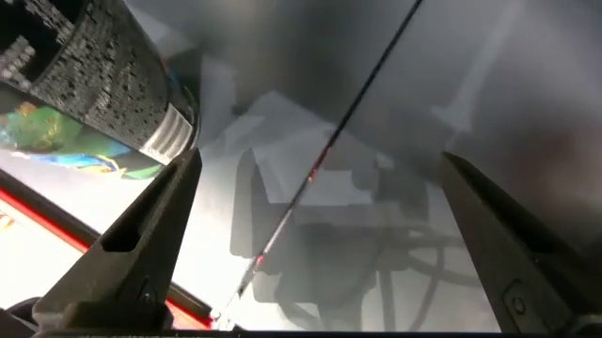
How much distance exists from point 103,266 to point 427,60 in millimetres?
211

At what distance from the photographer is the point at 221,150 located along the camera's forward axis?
0.611 ft

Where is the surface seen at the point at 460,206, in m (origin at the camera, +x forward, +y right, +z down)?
(0.104, 0.055, 0.013)

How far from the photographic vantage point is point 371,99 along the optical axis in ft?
0.648

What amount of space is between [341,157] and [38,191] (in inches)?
7.04

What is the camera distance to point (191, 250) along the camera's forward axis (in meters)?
0.173

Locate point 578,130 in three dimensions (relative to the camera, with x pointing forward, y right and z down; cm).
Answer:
(19.5, 18.0, -2.4)

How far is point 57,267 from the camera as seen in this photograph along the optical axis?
0.165 meters

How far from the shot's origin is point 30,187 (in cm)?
17.6

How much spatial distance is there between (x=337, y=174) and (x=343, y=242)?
0.133 feet

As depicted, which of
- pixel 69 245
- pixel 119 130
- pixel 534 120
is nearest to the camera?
pixel 119 130

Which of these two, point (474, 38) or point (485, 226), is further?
point (474, 38)

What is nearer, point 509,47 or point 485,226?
point 485,226

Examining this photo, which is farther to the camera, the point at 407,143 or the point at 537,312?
the point at 407,143

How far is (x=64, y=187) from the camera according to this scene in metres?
0.176

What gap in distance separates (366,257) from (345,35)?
0.146 meters

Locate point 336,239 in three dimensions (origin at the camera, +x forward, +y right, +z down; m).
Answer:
(0.177, 0.021, 0.042)

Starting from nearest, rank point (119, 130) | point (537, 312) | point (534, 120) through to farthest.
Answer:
point (537, 312) → point (119, 130) → point (534, 120)

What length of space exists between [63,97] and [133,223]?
0.039 meters

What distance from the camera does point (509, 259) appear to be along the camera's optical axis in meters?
0.080

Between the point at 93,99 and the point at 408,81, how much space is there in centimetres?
17.7

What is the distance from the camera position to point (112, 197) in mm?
175

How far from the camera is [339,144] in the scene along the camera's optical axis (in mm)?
190
